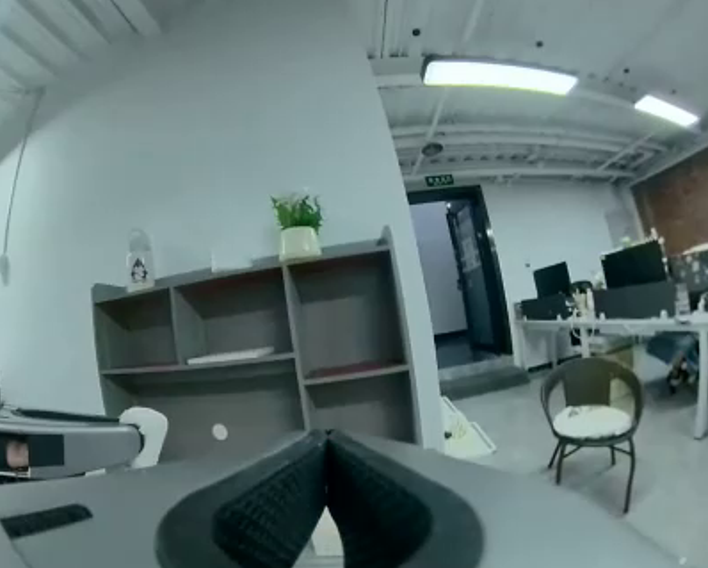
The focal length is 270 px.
[request] Tell me how much more distant point (442, 333) is than point (249, 316). Measure in feet. Leave out the unit.
[reply] 10.4
[request] Tell me how much more distant point (417, 93) is than point (292, 419). Measure in feet. Leave out the unit.
[reply] 4.4
[request] Tell me how much more distant point (552, 203) is than point (127, 433). Measure in feet. Leave out the unit.
[reply] 10.6
[request] Need depth of point (491, 394) from the camera. Measure in feet. Leave out the unit.
[reply] 8.8
